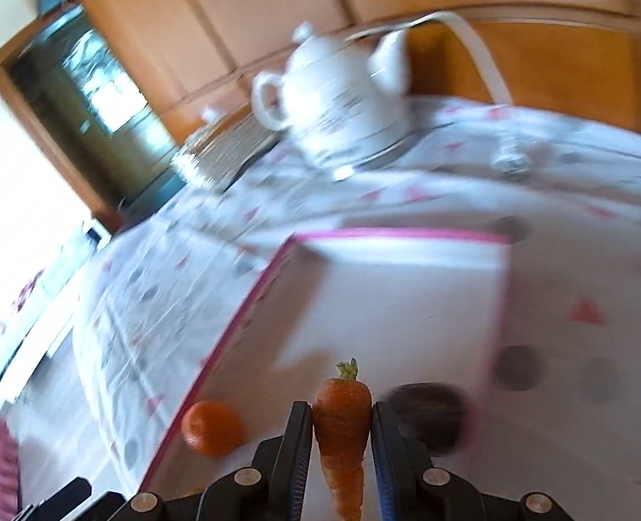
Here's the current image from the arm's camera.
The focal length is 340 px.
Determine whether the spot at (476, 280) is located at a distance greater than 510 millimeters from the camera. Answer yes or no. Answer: no
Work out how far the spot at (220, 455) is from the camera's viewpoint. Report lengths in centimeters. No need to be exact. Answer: approx. 19 centimeters
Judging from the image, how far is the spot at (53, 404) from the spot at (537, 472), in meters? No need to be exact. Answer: approx. 2.45 meters
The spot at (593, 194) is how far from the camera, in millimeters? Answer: approx. 228 millimeters
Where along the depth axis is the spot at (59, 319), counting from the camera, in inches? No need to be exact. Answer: approx. 78 inches
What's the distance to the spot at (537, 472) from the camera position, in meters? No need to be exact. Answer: approx. 0.12 meters
